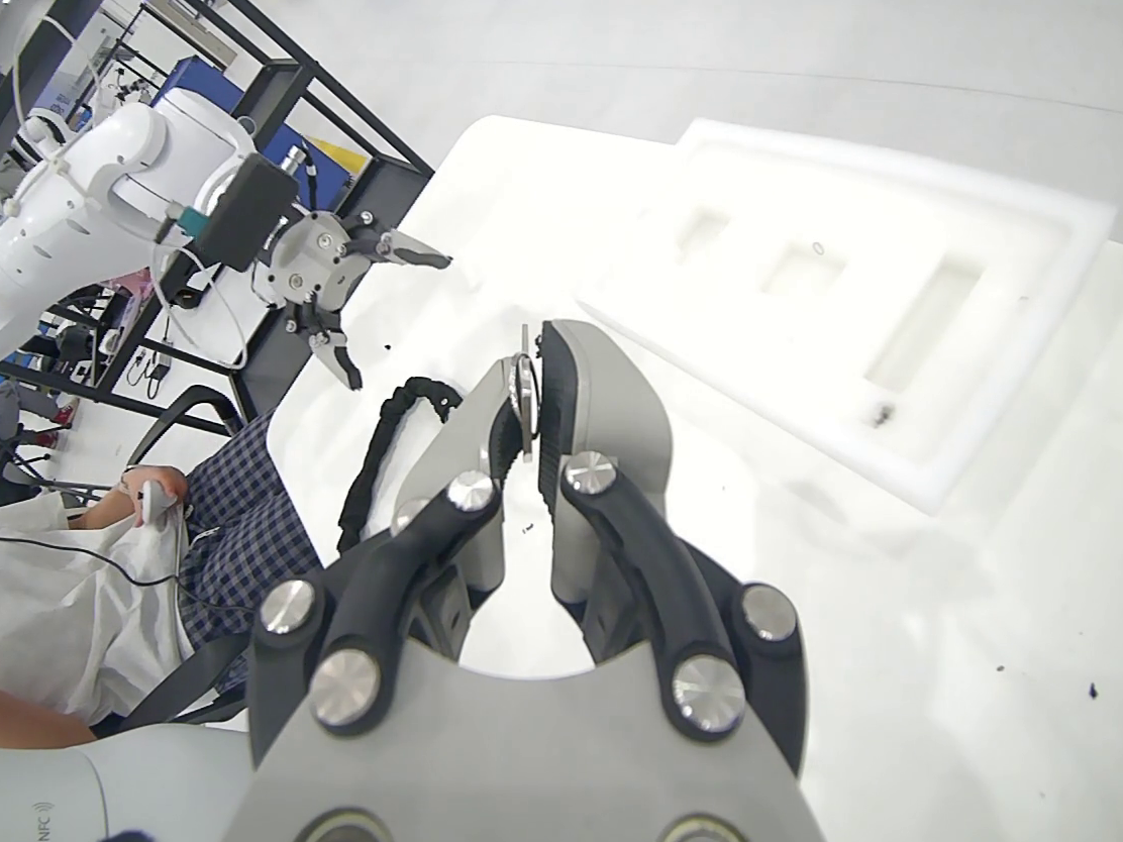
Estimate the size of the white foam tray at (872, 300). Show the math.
Actual size: about 29.9 cm
Edge pixels: (680, 161), (1029, 366)
Size in pixels = sqrt((1029 - 680)^2 + (366 - 161)^2) = 405 px
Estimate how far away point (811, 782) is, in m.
0.26
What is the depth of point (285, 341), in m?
1.24
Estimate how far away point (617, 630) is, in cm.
7.8
